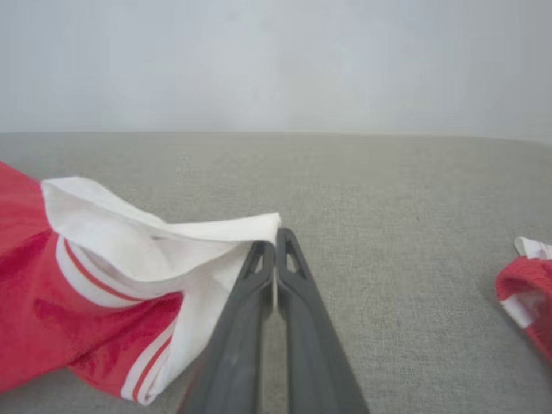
What's the camera's distance to pixel x=379, y=291, in cm? Round it.
17 centimeters.
How much farther off is pixel x=539, y=156 than pixel x=368, y=219, in cm? Round it.
8 centimeters.
Which is farther from the spot the photo was taken from, pixel x=160, y=203 or pixel x=524, y=302?
Pixel x=160, y=203.
What depth would a depth sensor at the camera report for pixel x=494, y=97, in cm? Round it.
42 centimeters.
